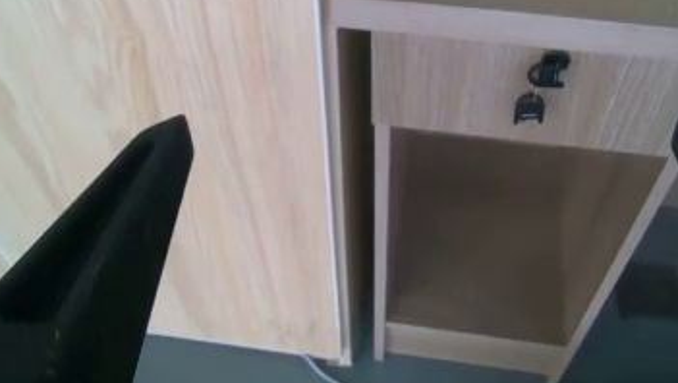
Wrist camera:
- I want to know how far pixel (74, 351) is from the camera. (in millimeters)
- Its depth is about 84 mm.
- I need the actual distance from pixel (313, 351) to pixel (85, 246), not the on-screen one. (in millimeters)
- Close to 896 mm.
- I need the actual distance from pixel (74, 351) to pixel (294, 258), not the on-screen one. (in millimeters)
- Looks like 678 mm.
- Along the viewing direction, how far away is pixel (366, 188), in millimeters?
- Around 742 mm.
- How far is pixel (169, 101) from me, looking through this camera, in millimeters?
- Somewhere near 580 mm.
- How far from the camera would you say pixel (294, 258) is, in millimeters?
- The depth is 760 mm.
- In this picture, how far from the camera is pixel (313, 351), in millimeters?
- Roughly 964 mm.
